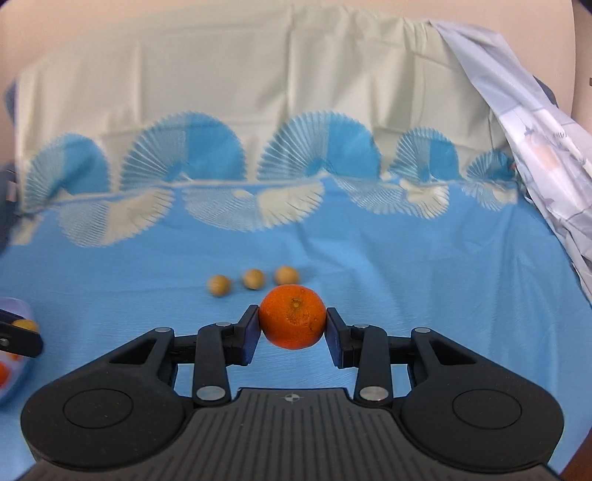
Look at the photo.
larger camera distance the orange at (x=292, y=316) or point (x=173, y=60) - point (x=173, y=60)
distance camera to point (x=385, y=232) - 42.1 cm
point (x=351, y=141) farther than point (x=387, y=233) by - 12.2 cm
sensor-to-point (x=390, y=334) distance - 27.2 cm
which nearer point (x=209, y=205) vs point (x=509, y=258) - point (x=509, y=258)
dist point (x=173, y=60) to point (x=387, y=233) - 52.6 cm
